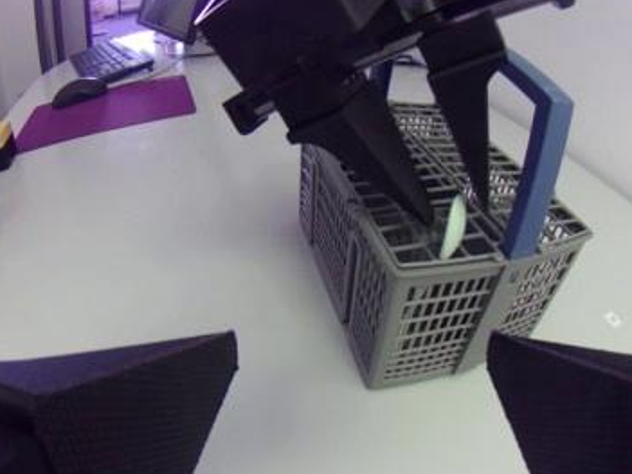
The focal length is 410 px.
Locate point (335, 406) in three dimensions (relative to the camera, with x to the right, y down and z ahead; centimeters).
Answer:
(1.1, 11.4, 25.9)

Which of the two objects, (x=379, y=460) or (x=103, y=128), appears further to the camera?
(x=103, y=128)

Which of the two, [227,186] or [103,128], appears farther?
[103,128]

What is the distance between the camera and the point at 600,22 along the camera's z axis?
0.46 metres

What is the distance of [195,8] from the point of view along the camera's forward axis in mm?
781

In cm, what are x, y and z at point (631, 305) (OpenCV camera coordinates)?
(32.2, 7.2, 32.8)

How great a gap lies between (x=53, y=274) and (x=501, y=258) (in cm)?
38.5

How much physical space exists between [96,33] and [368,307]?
5.18m

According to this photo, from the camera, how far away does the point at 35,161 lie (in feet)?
1.71

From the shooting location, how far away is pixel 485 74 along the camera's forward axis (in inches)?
5.22

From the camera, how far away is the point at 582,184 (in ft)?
1.71

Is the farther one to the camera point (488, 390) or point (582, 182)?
point (582, 182)

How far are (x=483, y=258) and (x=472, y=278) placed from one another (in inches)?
0.60

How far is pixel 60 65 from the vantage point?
98.8cm

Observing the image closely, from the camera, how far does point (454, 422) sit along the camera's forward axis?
0.25 meters

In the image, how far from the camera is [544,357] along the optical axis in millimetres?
74

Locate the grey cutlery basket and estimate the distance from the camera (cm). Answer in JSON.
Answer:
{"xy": [420, 294], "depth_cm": 20.7}

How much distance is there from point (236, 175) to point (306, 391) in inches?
11.65

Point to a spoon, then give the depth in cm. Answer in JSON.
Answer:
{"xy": [449, 227], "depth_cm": 18.4}
